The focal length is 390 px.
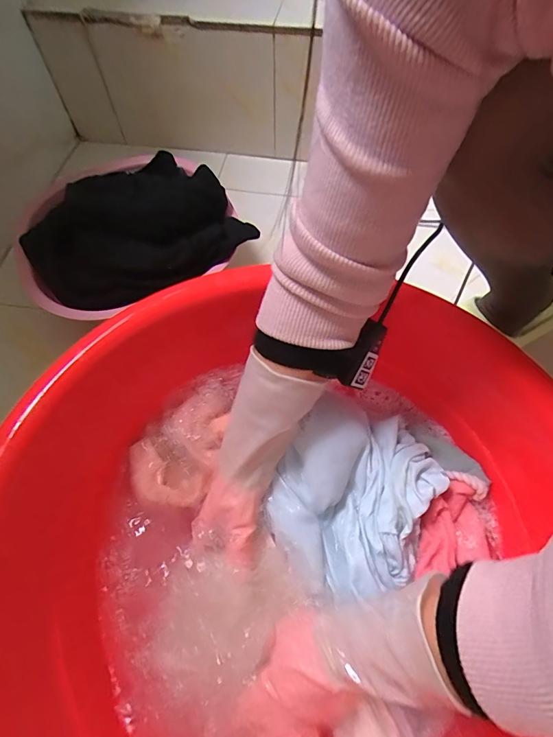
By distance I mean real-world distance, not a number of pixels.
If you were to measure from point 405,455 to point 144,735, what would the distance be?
35.7 cm

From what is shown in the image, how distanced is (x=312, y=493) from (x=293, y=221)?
26.5 cm

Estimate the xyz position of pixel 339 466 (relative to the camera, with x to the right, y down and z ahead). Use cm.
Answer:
(6.6, 10.3, 40.5)

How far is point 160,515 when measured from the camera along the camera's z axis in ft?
1.439

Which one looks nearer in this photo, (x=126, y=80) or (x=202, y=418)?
(x=202, y=418)

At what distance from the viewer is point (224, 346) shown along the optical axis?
0.473 m

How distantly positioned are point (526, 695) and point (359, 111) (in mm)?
328

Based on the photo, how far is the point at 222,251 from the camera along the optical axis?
0.550m

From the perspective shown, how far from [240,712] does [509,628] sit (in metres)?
0.262

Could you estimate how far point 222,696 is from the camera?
35.1 centimetres

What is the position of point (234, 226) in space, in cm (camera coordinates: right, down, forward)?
(-6.1, -20.6, 55.7)

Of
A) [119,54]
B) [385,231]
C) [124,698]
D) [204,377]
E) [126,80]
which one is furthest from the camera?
[126,80]

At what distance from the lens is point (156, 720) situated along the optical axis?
341 mm

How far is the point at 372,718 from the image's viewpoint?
0.350 m

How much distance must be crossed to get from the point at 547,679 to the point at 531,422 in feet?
0.721

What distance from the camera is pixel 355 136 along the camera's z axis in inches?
8.91

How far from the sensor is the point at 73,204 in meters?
0.506

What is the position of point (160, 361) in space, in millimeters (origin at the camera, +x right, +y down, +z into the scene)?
(-131, -7, 436)

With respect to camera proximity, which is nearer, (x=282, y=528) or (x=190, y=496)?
(x=282, y=528)

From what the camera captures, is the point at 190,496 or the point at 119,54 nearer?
the point at 190,496

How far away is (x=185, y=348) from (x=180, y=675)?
0.320 meters

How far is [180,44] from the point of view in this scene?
691mm

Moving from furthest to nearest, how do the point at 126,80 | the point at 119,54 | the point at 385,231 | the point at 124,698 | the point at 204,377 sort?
the point at 126,80 → the point at 119,54 → the point at 204,377 → the point at 124,698 → the point at 385,231
